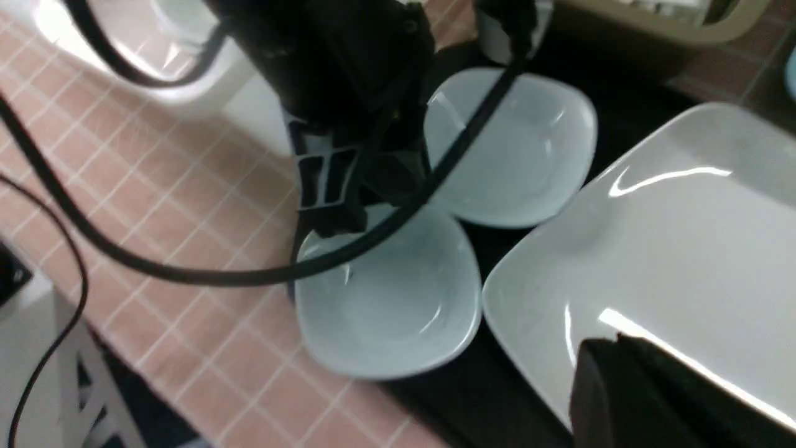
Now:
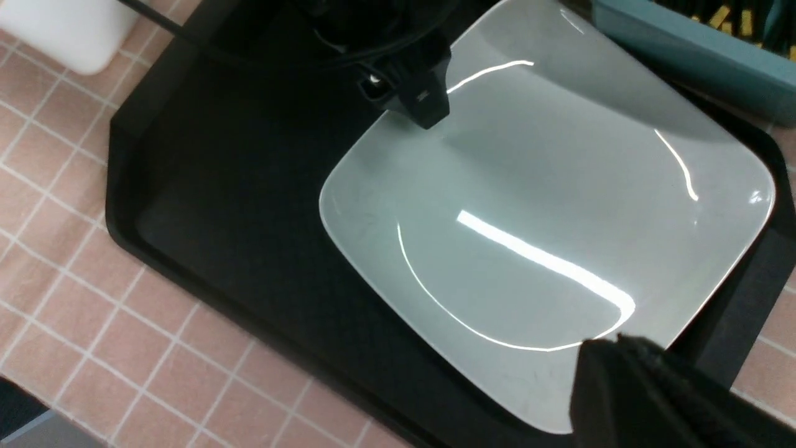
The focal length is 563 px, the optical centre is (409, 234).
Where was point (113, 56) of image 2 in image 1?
hidden
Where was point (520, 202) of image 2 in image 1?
[703, 316]
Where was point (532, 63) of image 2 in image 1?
[723, 172]
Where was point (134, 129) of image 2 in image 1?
hidden
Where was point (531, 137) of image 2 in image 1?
[718, 248]
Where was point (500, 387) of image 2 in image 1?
out of view
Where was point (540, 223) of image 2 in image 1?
[726, 342]
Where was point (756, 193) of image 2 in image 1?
out of view
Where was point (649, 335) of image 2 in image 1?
out of view
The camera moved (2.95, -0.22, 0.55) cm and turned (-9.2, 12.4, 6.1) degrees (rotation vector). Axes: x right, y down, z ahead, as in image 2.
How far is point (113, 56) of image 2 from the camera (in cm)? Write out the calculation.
Same point in image 1: hidden, so can't triangulate
Estimated depth ≈ 43.6 cm
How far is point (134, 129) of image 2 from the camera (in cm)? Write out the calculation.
Same point in image 1: hidden, so can't triangulate
Estimated depth ≈ 39.7 cm
